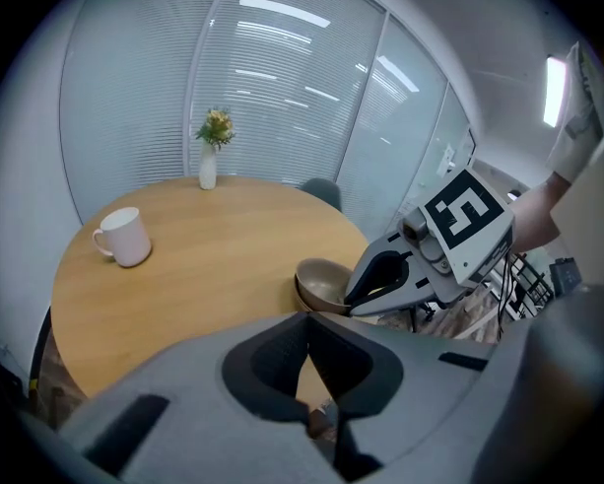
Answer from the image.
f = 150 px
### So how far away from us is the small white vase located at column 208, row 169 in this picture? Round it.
51 centimetres

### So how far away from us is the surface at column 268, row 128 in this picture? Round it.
77 centimetres

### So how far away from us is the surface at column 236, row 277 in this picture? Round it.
26 centimetres

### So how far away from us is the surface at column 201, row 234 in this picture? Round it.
33 centimetres

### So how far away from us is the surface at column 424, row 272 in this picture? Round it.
12 centimetres

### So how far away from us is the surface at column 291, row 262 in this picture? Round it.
32 centimetres

